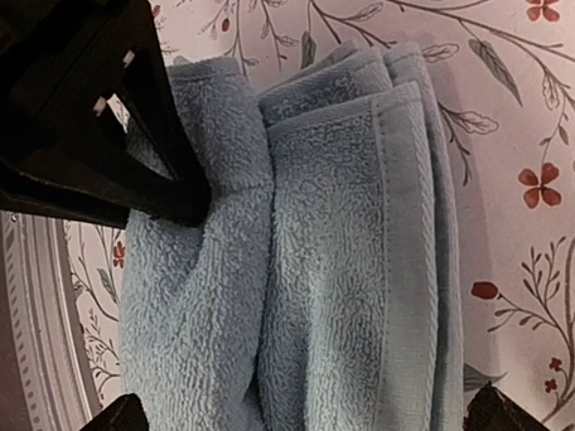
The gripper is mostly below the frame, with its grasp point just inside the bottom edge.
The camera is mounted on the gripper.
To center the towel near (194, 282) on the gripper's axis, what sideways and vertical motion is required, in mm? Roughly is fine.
left by 36 mm; up by 5 mm

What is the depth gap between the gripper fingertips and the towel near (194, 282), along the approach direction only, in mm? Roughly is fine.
48 mm

